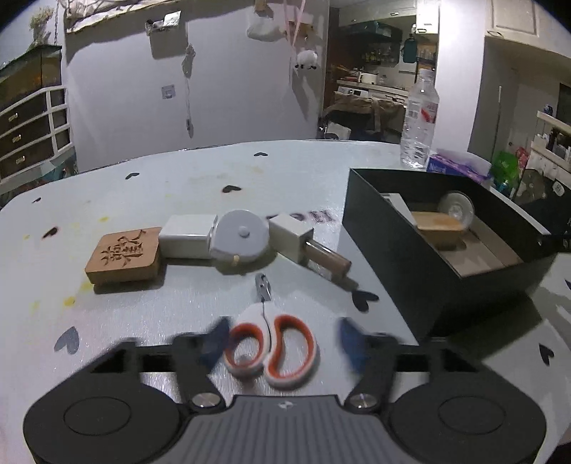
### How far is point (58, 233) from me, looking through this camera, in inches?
10.7 inches.

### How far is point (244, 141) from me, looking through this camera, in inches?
41.9 inches.

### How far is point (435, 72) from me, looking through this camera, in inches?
52.6 inches.

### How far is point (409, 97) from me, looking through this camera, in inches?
17.1 inches.

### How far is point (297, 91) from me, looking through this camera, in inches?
38.6 inches.

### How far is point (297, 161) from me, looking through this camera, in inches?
18.3 inches.

